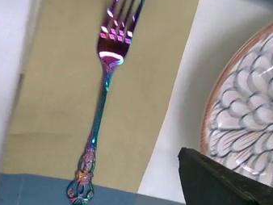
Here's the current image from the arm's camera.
1. Give me the depth of the surface at x=26, y=1.
238 millimetres
2. Estimate how far the fork at x=106, y=92 lies from the surface at x=230, y=52 in the physical scene.
114 millimetres
3. what is distance of the surface at x=222, y=40 to the camera
285 millimetres
4. Using depth, how far is the surface at x=190, y=81 from the surface at x=26, y=1?
152 millimetres
5. Give me the depth of the fork at x=106, y=92.
269 millimetres
6. Estimate the camera's range to the surface at x=155, y=122.
289 millimetres
